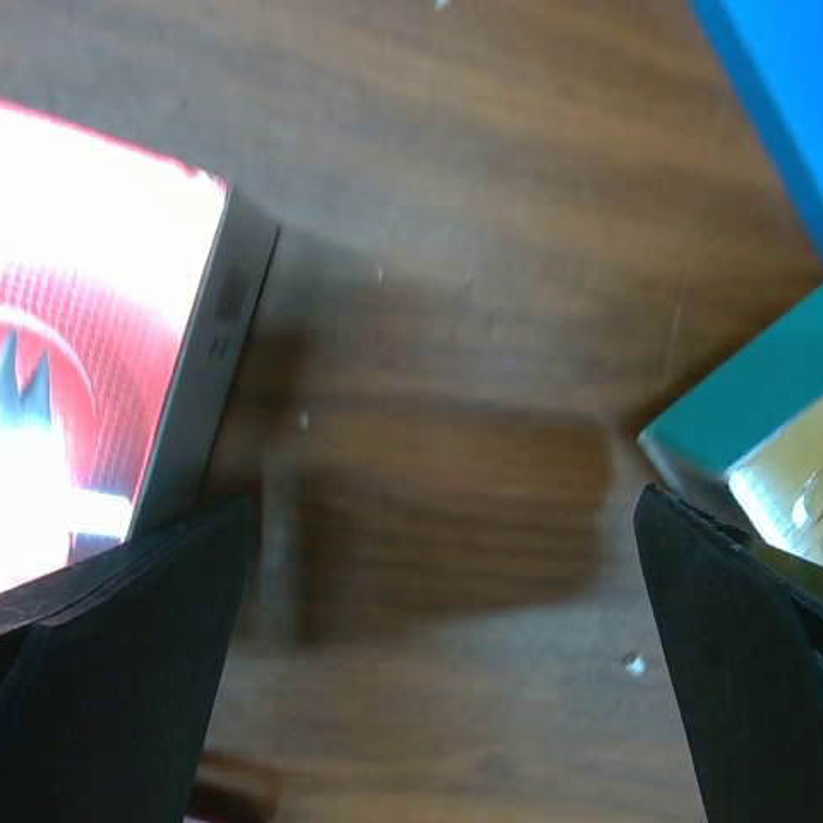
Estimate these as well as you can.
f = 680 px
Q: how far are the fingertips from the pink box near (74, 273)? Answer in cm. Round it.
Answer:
8 centimetres
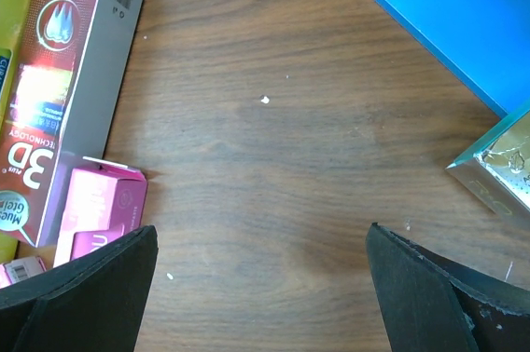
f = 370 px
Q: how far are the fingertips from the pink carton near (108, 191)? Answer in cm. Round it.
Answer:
13 centimetres
